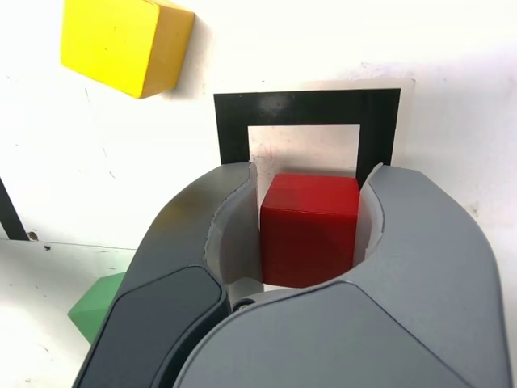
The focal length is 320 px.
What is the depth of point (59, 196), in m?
0.228
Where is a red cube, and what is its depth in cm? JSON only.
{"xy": [308, 210], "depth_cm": 12.2}
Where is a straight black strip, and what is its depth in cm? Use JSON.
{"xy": [18, 234], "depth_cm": 25.2}
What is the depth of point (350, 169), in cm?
17.9
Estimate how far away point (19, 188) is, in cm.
23.1
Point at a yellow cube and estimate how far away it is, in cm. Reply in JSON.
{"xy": [126, 44], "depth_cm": 13.1}
